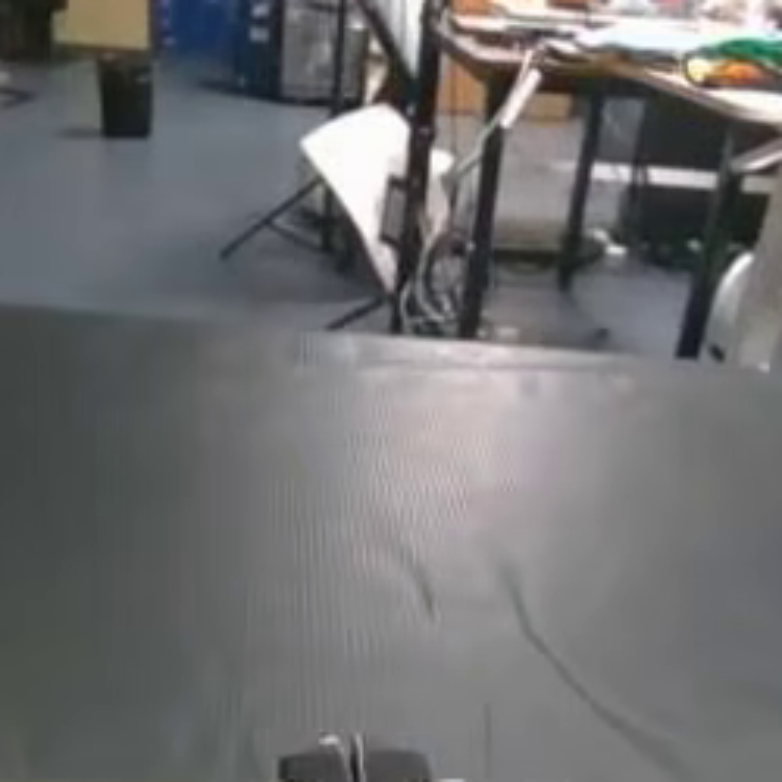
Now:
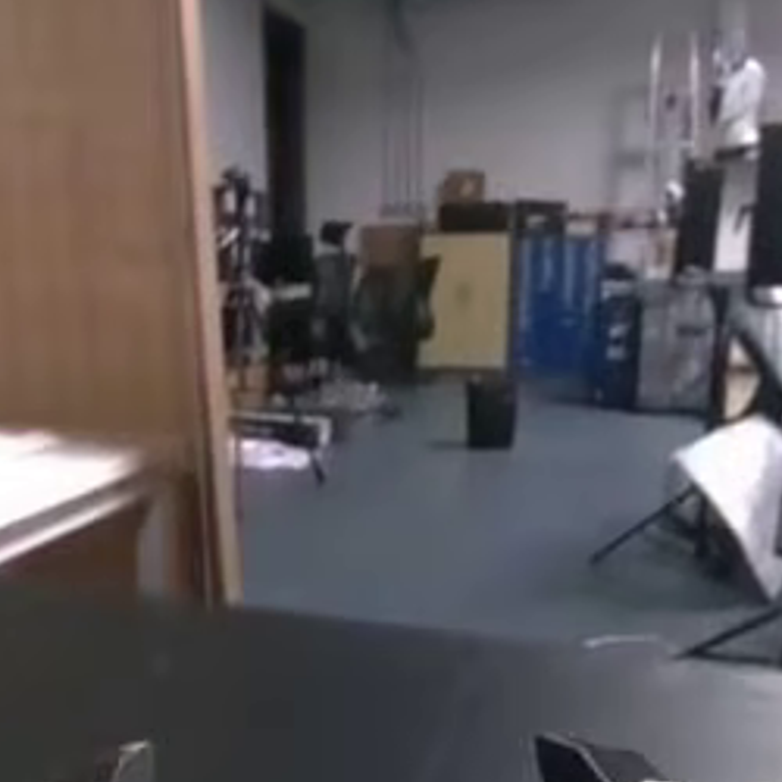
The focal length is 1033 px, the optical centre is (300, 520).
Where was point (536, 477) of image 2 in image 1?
[171, 168]
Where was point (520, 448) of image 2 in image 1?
[158, 138]
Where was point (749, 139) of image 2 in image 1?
out of view
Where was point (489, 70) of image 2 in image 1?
out of view
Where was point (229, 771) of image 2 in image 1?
out of view
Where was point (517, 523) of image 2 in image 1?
[148, 218]
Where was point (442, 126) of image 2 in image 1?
out of view
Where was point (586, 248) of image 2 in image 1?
out of view
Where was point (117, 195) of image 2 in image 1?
out of view
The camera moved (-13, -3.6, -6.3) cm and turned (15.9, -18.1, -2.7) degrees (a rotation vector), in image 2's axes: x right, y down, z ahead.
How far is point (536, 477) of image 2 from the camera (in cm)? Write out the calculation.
Match in image 1: (171, 168)
Lens distortion: small
Corrected for the turn = (171, 168) rotated by (-15.9, 18.1, 2.7) degrees = (510, 469)
Shift in x = 510 − 536 = -26 px
Pixels from centre = 510 − 300 = 210 px
Depth = (focal length × move right − pixels from centre × move ahead) / shift = (1033 × (-13) − 210 × (-6.3)) / (-26) = (-13429 − (-1323)) / (-26) = -12106 / (-26) = 465.6 cm
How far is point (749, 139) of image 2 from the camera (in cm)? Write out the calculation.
Match in image 1: out of view, so can't triangulate
Depth by eye ≈ 342.7 cm
